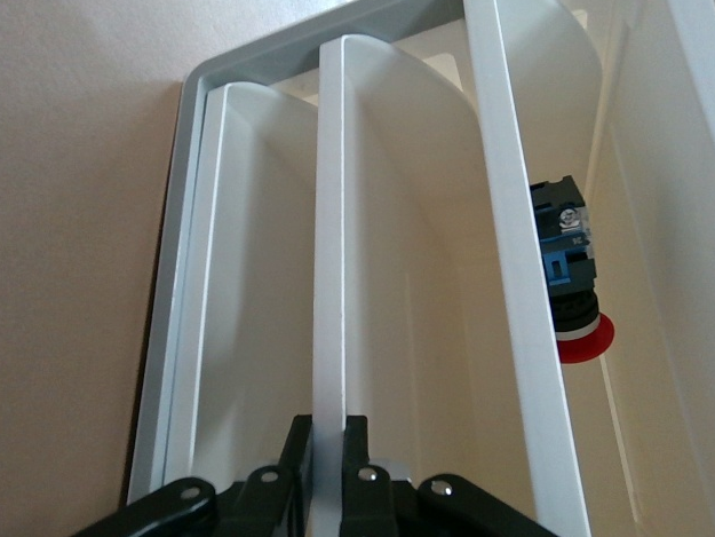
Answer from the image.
What depth does the camera see the red-capped button at? [centimetres] A rough figure will do. Digits only. Answer: 19
What's the distance to the point at (317, 279) from the camera position? [centimetres] A rough figure will do. Digits only. Answer: 17
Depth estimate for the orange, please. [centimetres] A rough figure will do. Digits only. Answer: Not in frame.
